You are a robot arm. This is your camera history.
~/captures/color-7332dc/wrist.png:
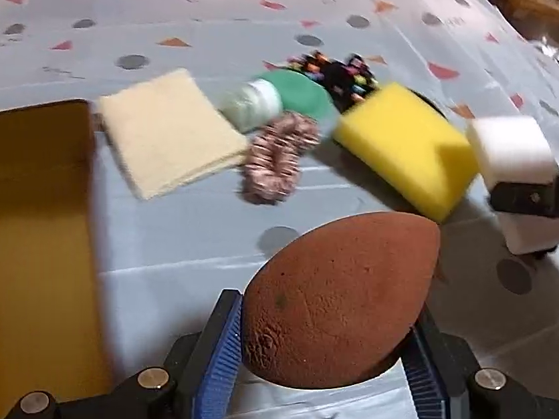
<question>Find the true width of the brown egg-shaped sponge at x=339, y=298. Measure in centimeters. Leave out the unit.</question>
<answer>4.9</answer>
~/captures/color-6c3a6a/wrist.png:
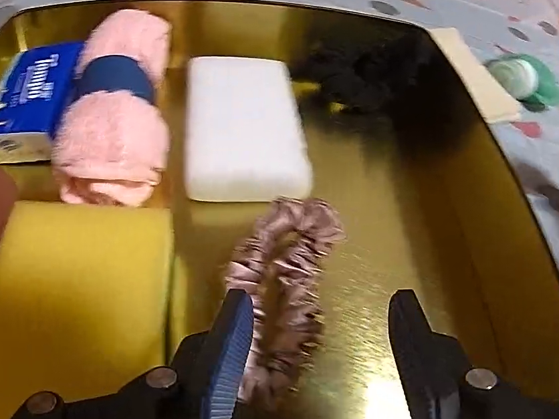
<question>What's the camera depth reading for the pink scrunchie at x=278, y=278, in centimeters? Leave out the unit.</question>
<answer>15.8</answer>
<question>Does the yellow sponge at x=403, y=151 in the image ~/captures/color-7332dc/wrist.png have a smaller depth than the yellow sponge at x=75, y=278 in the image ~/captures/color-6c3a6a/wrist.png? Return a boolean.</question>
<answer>False</answer>
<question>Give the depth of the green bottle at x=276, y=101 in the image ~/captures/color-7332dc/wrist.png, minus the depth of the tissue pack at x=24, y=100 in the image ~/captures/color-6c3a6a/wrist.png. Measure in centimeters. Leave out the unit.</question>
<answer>13.8</answer>
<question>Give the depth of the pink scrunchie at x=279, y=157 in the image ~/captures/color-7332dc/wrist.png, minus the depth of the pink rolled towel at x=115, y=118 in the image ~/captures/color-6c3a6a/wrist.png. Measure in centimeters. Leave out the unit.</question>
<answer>12.6</answer>
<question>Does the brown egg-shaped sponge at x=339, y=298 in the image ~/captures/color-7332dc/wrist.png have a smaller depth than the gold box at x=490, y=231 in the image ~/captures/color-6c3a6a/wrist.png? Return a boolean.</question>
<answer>True</answer>
